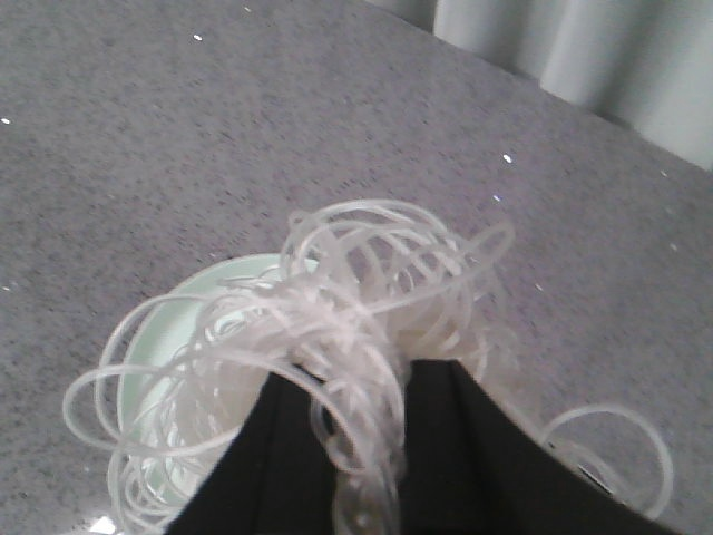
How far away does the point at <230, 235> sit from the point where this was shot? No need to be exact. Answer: About 446mm from the camera.
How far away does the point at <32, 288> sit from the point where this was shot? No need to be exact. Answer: About 418mm from the camera.
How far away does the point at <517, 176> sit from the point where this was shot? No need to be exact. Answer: About 484mm from the camera.
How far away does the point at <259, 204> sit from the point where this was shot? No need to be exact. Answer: About 465mm from the camera.
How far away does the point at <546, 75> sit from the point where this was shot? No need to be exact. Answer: About 543mm from the camera.
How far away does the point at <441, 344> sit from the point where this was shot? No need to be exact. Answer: About 139mm from the camera.
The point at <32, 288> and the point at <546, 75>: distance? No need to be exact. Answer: Around 493mm.
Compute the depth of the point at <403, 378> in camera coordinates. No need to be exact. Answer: About 107mm.
